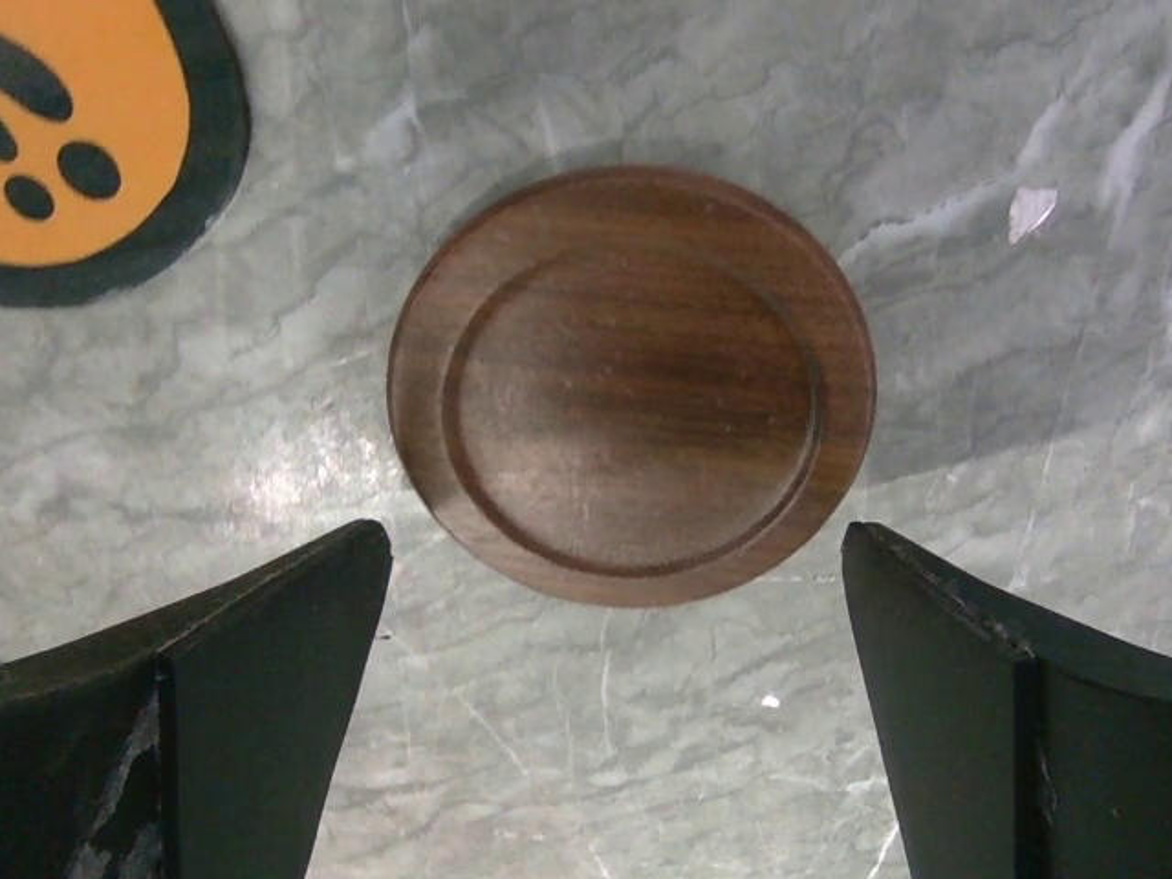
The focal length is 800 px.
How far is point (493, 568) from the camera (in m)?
0.16
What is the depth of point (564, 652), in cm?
18.4
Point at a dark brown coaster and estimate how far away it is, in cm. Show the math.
Position in the image: (632, 389)
Edge pixels: (389, 387), (874, 387)
Apparent span = 874 - 389 = 485 px
Real span ≈ 8.8 cm
Distance from the camera = focal length * real span / apparent span = 800 * 8.8 / 485 = 14.5 cm
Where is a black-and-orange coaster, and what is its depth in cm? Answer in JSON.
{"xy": [50, 118], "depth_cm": 12.5}
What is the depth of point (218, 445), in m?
0.16
